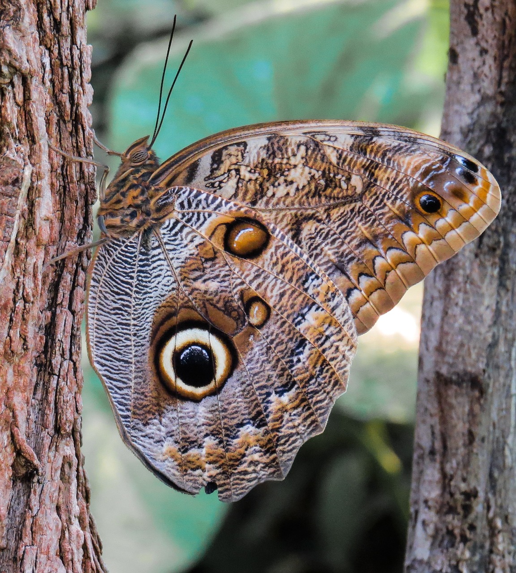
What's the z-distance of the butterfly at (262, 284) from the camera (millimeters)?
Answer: 198 mm.
